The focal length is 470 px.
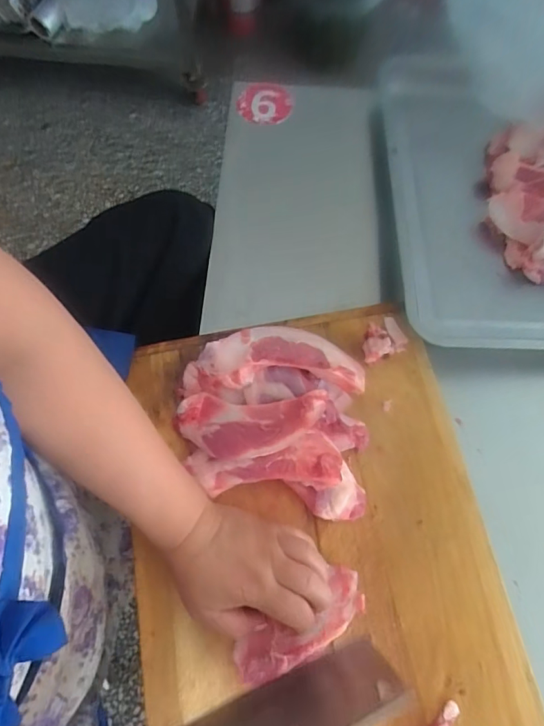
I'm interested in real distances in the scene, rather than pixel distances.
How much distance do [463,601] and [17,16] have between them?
4.943 ft

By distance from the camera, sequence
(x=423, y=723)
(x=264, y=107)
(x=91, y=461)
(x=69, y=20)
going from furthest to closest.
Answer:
(x=69, y=20), (x=264, y=107), (x=423, y=723), (x=91, y=461)

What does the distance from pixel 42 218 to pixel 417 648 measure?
46.53 inches

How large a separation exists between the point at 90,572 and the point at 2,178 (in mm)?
1183

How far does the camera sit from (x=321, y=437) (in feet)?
1.462

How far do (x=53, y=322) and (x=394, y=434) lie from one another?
0.330m

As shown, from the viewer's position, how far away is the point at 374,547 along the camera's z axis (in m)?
0.444

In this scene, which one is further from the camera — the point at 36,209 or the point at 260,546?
the point at 36,209

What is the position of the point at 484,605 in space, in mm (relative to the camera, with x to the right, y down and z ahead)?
(189, 216, 420)

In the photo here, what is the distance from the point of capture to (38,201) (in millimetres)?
1144

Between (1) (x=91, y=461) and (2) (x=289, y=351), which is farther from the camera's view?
(2) (x=289, y=351)

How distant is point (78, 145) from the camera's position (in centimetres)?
121.7

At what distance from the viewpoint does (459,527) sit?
1.449 feet

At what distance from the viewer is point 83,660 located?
0.388 metres

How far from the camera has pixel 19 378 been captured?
0.296 metres

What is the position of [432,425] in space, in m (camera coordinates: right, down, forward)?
(0.162, 0.063, 0.476)

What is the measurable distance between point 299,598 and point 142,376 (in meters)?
0.261

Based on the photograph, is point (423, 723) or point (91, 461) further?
point (423, 723)

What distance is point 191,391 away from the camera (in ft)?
1.567

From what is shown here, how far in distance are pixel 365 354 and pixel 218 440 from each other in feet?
0.583

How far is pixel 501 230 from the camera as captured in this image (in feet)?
1.908

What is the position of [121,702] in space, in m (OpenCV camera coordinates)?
(-0.252, 0.568, 0.790)

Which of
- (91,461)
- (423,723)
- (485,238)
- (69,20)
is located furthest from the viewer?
(69,20)
